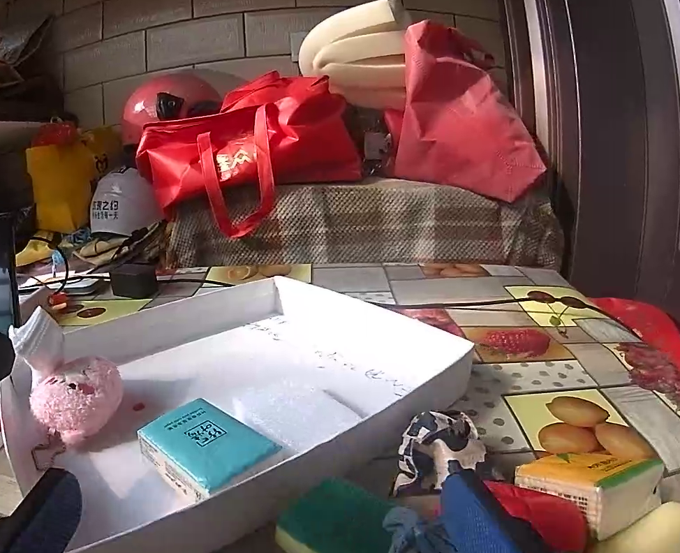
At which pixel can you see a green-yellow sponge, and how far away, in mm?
[340,540], 149 mm

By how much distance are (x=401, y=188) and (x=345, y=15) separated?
0.355 m

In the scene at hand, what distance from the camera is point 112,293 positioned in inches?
22.30

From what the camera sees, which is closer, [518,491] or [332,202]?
[518,491]

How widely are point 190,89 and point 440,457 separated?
88.4 centimetres

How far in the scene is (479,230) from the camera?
71.3cm

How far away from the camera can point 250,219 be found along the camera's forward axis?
28.10 inches

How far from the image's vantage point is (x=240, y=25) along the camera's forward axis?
37.96 inches

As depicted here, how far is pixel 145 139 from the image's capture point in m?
0.744

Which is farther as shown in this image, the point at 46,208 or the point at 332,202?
the point at 46,208

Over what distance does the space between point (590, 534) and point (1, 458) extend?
352 mm

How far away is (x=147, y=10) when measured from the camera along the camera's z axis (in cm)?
93.6

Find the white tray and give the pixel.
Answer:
(406, 394)

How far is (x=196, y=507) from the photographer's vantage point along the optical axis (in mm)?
149

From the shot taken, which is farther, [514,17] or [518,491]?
[514,17]

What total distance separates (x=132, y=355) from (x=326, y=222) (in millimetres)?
461

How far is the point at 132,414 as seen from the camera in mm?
269

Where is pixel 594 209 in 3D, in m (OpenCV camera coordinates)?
(0.484, -0.142, 0.707)

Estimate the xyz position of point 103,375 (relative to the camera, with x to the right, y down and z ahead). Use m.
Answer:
(-0.158, 0.064, 0.253)
